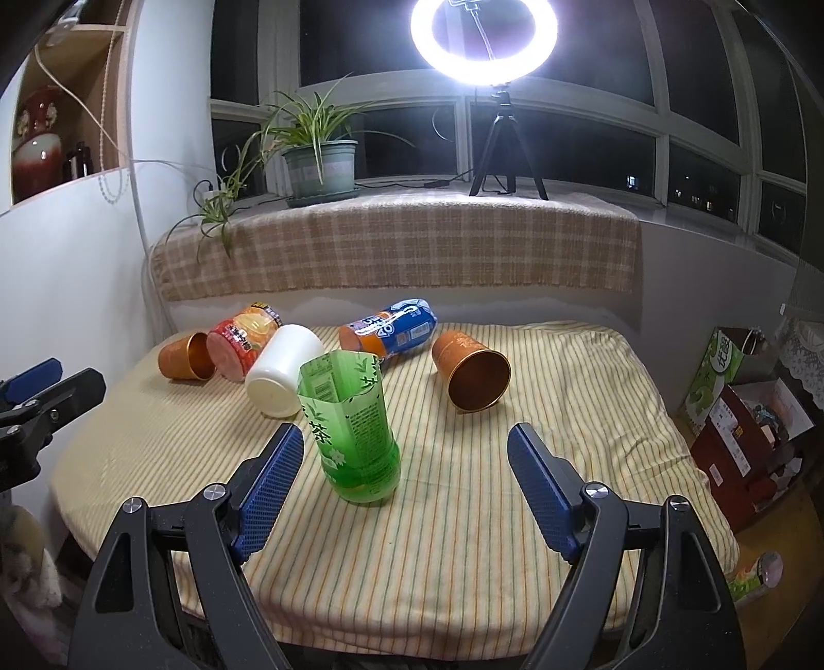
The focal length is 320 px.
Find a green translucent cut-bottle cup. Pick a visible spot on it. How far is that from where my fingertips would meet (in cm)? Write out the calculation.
Where the fingertips would meet: pixel (408, 430), depth ≈ 12.9 cm
Green translucent cut-bottle cup: pixel (339, 387), depth ≈ 24.1 cm
Forward = object depth - fingertip depth = 24.1 - 12.9 = 11.2 cm
Right of the fingertips ≈ -5.3 cm
Down from the fingertips ≈ -0.2 cm
Total distance = sqrt(forward^2 + right^2 + down^2) = sqrt(11.2^2 + (-5.3)^2 + (-0.2)^2) = 12.4 cm
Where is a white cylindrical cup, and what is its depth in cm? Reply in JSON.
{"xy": [293, 345], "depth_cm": 33.7}
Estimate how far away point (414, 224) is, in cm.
43.0
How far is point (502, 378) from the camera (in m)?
0.323
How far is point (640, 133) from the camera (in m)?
0.816
